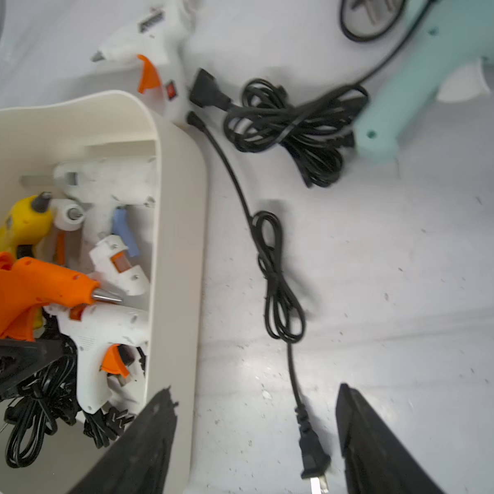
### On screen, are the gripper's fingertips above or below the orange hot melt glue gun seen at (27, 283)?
Below

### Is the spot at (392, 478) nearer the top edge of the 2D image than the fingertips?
No

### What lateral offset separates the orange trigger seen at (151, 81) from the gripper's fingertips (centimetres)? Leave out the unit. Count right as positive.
-10.5

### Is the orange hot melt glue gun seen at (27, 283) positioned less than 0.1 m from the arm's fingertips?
No

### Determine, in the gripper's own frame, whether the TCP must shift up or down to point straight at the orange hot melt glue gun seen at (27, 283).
down

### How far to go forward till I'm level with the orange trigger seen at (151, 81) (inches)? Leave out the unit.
9.3

